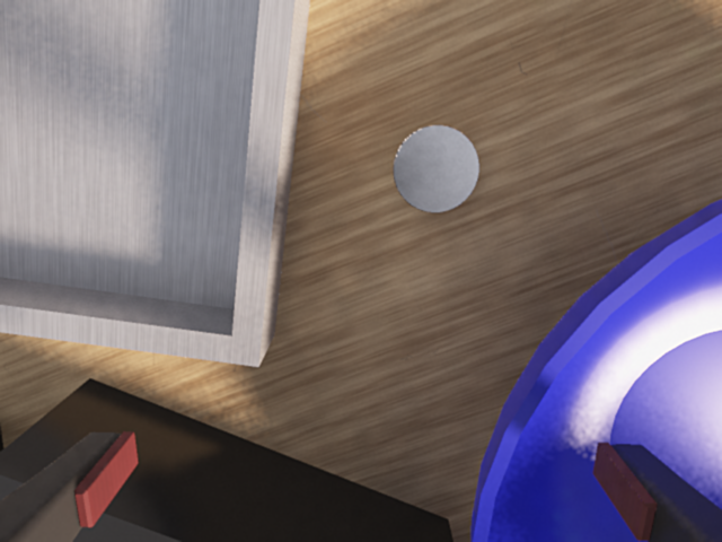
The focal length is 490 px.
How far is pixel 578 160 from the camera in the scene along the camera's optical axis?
130 millimetres

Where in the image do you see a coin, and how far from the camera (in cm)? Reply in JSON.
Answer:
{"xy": [436, 168], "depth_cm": 12.9}

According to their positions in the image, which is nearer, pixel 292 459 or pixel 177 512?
pixel 177 512

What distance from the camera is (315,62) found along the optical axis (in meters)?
0.125

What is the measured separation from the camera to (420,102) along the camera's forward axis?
12.7cm

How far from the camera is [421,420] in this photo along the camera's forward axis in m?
0.149

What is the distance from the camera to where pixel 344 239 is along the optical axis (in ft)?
0.446

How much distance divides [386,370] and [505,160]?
69 mm

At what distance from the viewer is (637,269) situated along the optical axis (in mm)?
87

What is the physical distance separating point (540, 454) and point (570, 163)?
0.082 meters

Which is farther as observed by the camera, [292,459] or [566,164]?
[292,459]

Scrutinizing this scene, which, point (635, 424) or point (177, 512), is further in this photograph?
point (635, 424)

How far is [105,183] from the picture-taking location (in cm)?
13.0

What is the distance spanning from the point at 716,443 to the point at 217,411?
0.151m

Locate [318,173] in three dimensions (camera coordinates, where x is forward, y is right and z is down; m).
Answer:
(0.132, -0.011, -0.026)

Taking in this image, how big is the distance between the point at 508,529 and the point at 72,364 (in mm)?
133

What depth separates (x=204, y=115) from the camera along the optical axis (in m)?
0.125

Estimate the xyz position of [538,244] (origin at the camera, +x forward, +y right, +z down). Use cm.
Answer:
(13.6, 5.0, -0.7)
